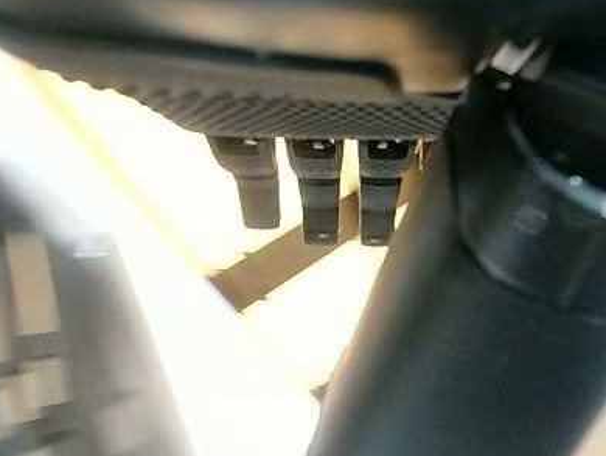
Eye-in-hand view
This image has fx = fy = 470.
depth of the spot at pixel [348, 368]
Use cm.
6.6cm

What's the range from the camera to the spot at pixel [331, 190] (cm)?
16.1cm

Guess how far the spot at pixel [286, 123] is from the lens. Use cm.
7.7cm

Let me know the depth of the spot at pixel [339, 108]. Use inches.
2.7in

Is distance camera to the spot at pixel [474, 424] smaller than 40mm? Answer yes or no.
no

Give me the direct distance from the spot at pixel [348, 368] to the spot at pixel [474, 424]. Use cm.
1.9cm

